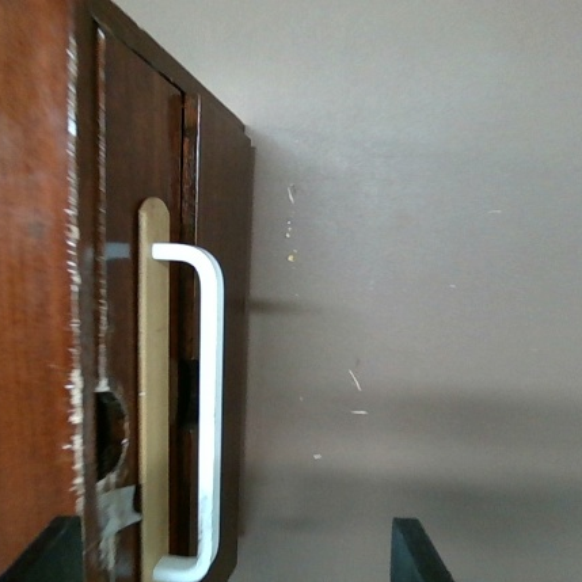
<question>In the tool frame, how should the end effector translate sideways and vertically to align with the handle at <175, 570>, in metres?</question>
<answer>Move the gripper 0.035 metres left and 0.058 metres down.</answer>
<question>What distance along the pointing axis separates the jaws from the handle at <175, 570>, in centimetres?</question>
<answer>About 7.8 centimetres.</answer>
